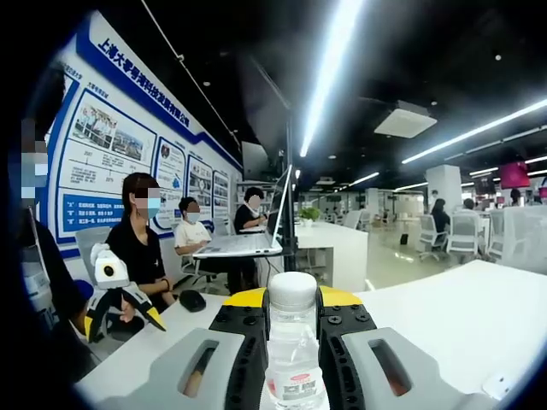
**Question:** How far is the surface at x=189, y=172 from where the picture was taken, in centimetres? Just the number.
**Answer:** 236.3

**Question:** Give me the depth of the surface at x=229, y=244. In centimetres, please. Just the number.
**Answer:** 58.9

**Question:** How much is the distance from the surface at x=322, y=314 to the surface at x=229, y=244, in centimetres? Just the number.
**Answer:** 56.6

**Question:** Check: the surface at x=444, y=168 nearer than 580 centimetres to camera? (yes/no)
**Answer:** yes

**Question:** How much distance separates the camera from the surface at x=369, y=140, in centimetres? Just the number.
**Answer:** 356.9

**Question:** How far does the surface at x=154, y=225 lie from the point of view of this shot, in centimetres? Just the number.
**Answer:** 158.5

